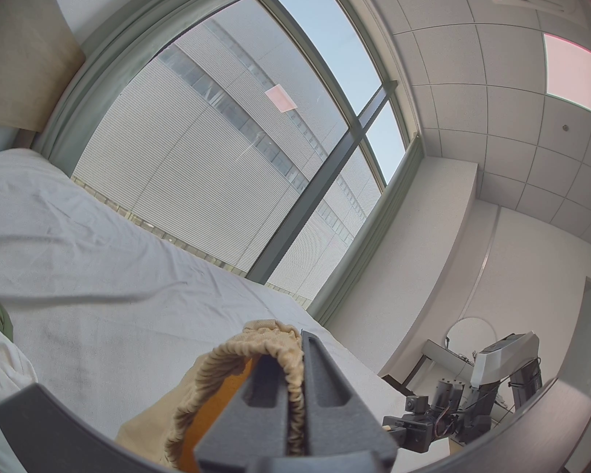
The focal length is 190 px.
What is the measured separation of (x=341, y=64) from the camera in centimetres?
133.0

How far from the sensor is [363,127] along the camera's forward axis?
1551 millimetres

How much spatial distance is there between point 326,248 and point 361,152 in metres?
1.042

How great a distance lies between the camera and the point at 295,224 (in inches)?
57.19

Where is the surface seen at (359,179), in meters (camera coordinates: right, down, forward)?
(0.672, -0.593, 1.866)

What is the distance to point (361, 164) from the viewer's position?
182.8 cm

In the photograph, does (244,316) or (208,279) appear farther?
(208,279)

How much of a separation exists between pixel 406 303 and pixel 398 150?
1943mm

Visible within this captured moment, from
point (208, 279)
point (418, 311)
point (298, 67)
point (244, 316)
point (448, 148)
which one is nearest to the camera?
point (244, 316)

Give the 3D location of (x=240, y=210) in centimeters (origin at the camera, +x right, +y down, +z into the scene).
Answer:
(-38.6, -18.5, 127.9)

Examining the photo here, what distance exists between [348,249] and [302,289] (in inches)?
24.78

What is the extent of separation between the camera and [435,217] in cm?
190.6

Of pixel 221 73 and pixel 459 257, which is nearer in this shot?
pixel 221 73

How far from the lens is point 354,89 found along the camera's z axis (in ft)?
4.968

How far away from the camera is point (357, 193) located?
188.7cm

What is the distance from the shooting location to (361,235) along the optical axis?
6.265ft

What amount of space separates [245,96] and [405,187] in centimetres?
212.0

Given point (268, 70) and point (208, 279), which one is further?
point (268, 70)

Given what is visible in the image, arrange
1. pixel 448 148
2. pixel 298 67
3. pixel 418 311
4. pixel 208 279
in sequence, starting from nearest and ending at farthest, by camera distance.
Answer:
pixel 208 279
pixel 298 67
pixel 418 311
pixel 448 148

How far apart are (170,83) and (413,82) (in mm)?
2286

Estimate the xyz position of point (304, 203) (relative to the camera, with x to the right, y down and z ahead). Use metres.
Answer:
(0.076, -0.264, 1.500)

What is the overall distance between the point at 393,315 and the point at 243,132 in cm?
208.7

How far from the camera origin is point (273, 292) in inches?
53.21
